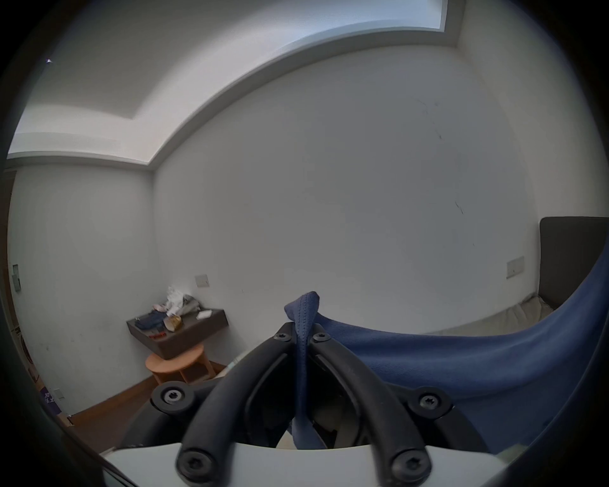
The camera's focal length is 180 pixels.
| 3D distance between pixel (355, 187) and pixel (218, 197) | 94.1 centimeters |
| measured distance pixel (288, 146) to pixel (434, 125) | 85.0 centimeters |
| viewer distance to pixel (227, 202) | 115.3 centimeters |
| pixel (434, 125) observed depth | 65.5 centimeters |
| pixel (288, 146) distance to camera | 96.7 centimeters |
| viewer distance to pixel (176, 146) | 135.4 centimeters |
